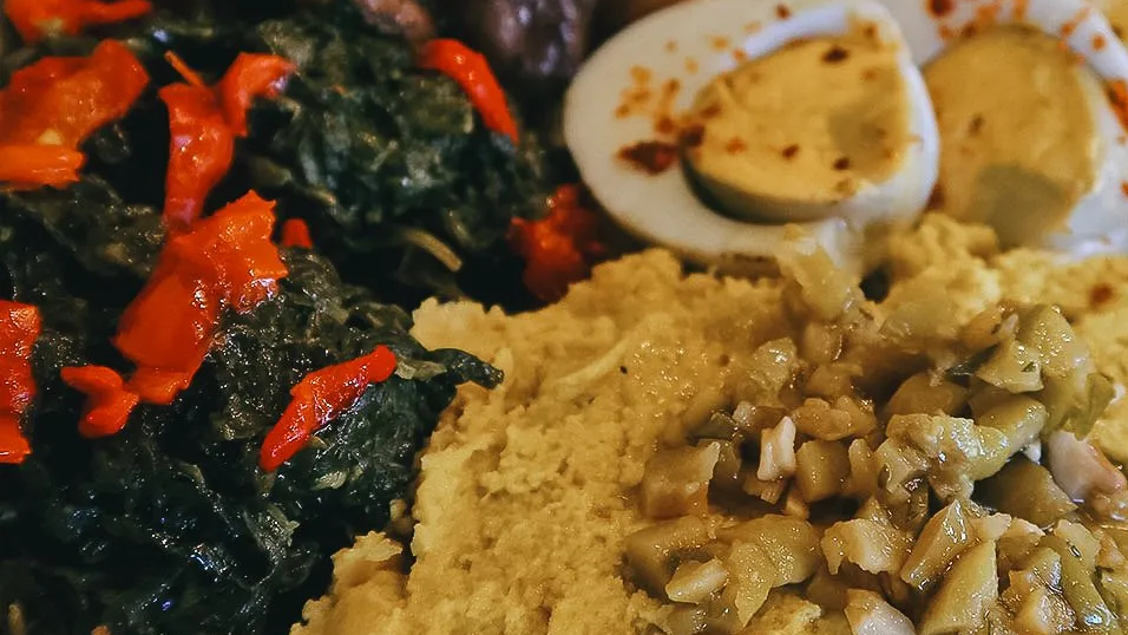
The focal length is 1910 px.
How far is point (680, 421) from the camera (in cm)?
23.6
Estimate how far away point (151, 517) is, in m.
0.232
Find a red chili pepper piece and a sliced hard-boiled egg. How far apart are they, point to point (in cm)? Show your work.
Red chili pepper piece: pixel (198, 295), depth ≈ 23.6 cm
Sliced hard-boiled egg: pixel (756, 123), depth ≈ 28.5 cm
Offset in the image plane ≈ 7.3 cm
Depth offset = 28.5 − 23.6 = 4.9 cm
Distance = √(offset in the image plane² + depth offset²) = √(7.3² + 4.9²) = 8.8 cm
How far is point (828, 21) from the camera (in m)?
0.294
